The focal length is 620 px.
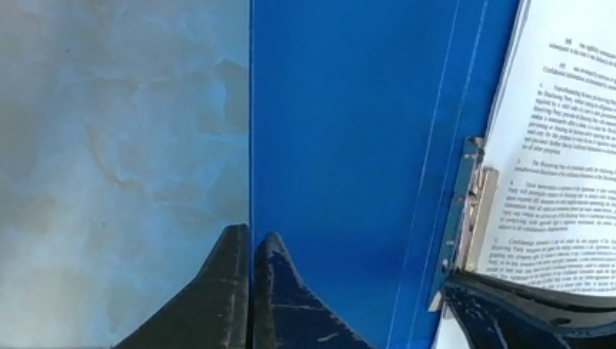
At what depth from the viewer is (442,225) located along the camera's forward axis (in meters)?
0.348

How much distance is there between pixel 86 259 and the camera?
225 millimetres

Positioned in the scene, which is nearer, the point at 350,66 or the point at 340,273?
the point at 350,66

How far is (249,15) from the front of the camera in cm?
24.0

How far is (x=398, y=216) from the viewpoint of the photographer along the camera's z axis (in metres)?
0.325

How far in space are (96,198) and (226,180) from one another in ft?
0.180

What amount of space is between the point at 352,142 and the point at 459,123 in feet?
0.241

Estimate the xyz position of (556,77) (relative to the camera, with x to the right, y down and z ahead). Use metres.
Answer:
(0.142, -0.056, 0.369)

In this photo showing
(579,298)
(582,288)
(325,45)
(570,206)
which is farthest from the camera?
(582,288)

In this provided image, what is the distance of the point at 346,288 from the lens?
1.044 ft

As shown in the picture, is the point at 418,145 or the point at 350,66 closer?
the point at 350,66

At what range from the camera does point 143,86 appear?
22.1 centimetres

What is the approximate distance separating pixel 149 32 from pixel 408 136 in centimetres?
14.7

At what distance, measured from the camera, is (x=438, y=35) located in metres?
0.306

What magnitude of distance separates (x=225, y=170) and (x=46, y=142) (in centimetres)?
7.3

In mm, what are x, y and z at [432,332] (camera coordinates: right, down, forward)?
(71, 92, 368)

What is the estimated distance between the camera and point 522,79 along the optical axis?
0.351 metres

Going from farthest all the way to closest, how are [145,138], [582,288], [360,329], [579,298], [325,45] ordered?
[582,288] > [360,329] > [579,298] > [325,45] > [145,138]

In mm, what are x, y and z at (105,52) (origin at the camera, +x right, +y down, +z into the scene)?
(-71, -43, 210)

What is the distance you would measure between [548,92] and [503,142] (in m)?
0.042

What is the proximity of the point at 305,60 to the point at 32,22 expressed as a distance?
0.113 meters

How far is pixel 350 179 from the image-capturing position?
298 mm

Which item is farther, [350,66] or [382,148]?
[382,148]
